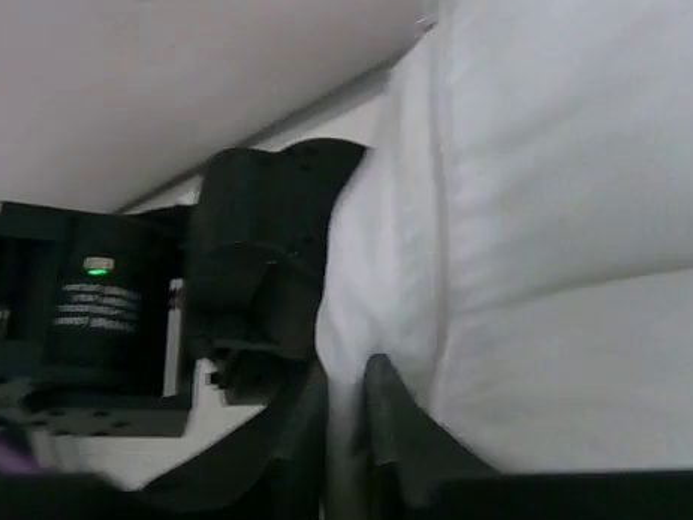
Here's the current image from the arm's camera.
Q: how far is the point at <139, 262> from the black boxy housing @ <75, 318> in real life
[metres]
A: 0.030 m
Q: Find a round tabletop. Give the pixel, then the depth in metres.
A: not in frame
